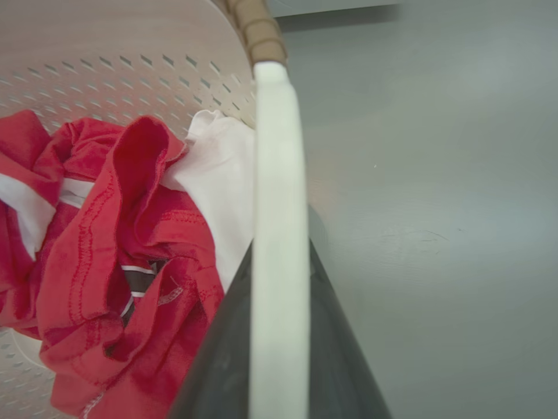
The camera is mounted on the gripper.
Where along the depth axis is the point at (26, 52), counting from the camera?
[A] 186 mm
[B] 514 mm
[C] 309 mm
A

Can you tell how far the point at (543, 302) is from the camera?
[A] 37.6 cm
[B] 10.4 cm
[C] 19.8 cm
C

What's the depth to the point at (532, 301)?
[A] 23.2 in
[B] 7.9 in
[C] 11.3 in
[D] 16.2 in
B

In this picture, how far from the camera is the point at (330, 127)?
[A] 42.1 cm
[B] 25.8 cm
B

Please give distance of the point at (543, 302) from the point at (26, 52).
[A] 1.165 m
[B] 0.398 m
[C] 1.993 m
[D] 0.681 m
B

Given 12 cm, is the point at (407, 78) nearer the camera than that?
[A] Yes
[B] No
B

